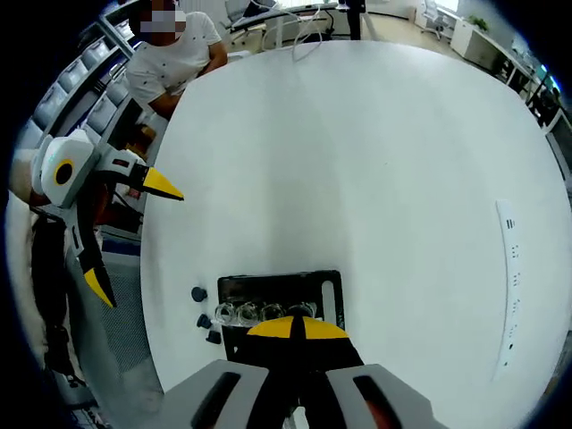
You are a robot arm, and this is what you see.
### From where this photo was taken, how far away is point (x=343, y=214) in inches? Roughly is fine. Don't use digits.
eight inches

### Estimate the real-world distance between point (x=424, y=97) and point (x=343, y=214). In inches, please. Roughly is fine. Don't use digits.
eleven inches

### Give me the depth of point (x=154, y=246). In inches, please. Roughly is fine. Don't use digits.
ten inches

### Which has the lower depth value, point (x=273, y=263) or point (x=218, y=143)?
point (x=273, y=263)

### does point (x=424, y=97) sit further than 5.6 inches away from the lens
yes

### Tell me the distance from the camera to point (x=264, y=179). In inches, please. Roughly is fine. Don't use digits.
nine inches

